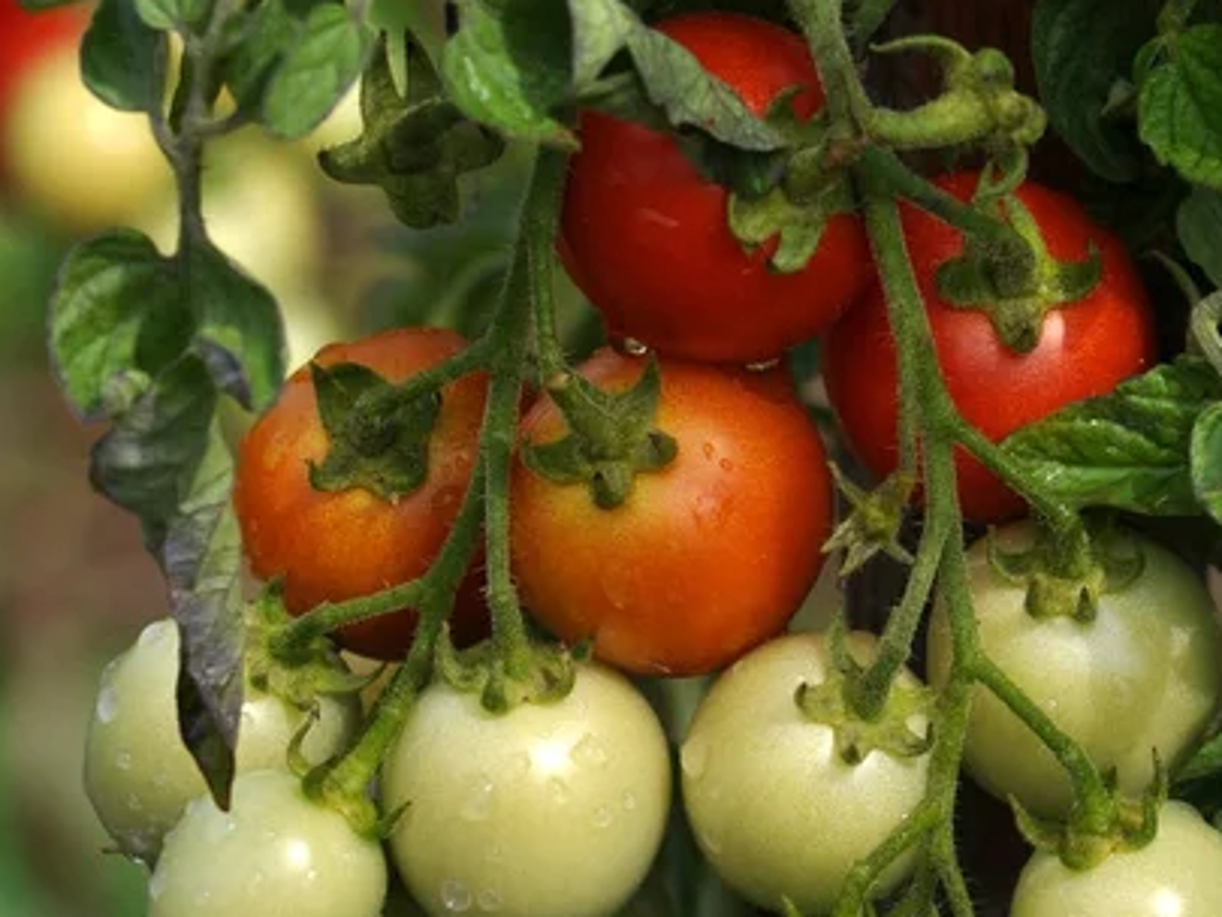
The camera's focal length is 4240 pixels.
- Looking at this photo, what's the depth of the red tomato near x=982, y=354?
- 46.3 cm
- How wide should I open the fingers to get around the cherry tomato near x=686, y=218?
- 3.7 cm
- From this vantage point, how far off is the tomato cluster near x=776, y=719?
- 45.0 cm
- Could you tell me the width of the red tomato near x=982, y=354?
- 3.6 cm
